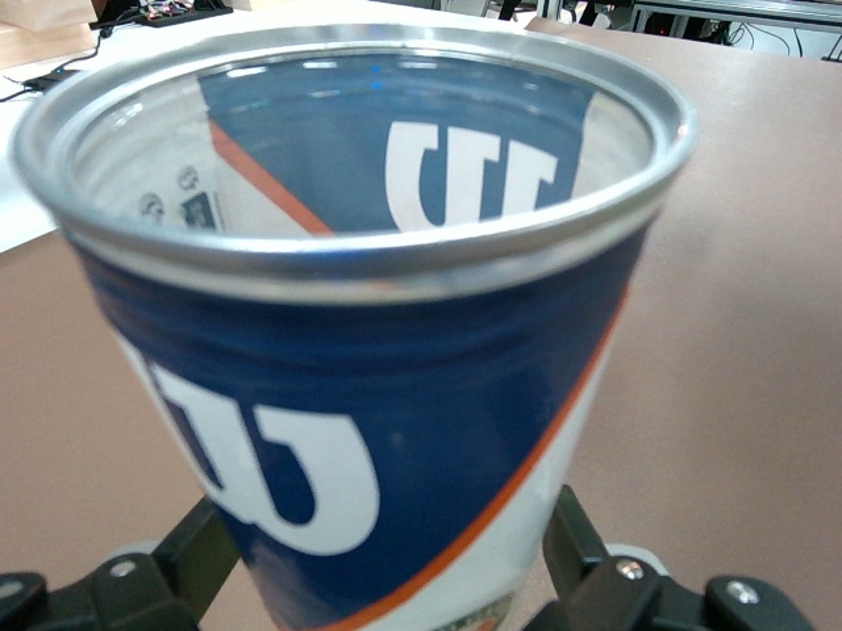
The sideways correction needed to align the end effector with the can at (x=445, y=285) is 0.014 meters to the right.
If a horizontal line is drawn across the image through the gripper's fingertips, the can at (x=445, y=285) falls above it.
